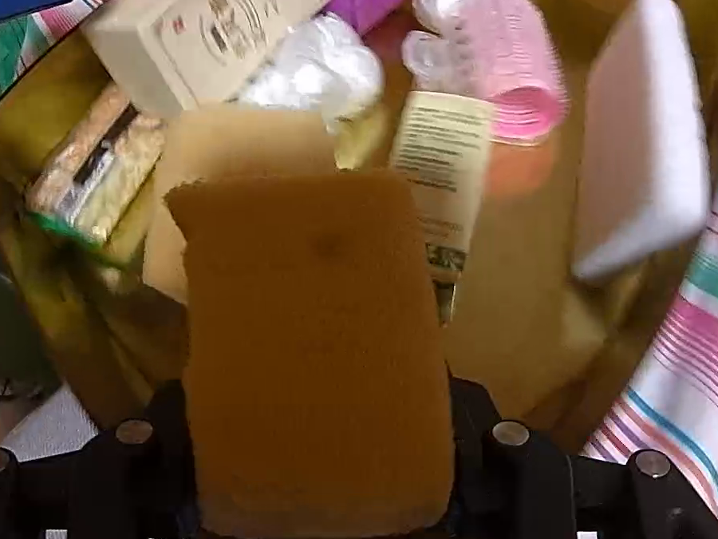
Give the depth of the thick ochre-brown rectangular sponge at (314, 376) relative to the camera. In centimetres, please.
8.0 centimetres

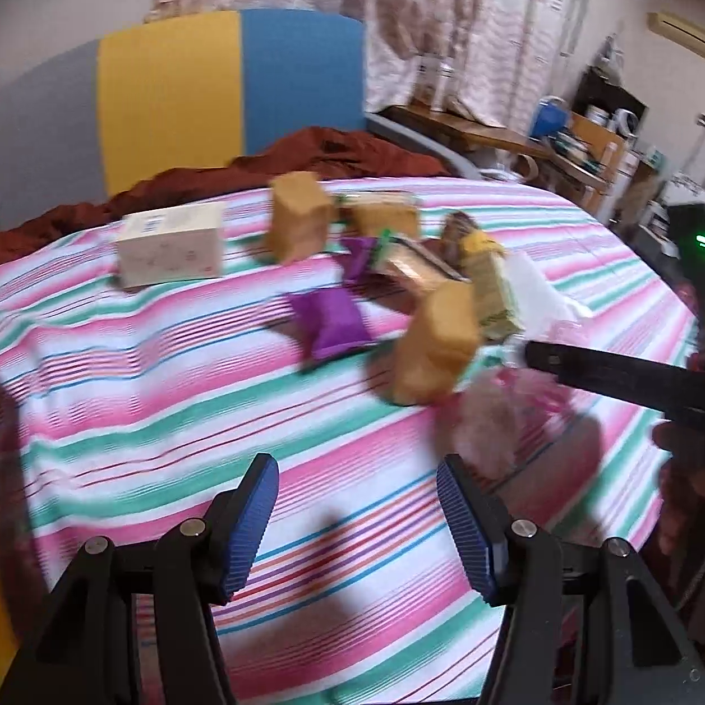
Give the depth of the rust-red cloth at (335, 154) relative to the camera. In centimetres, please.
57.2 centimetres

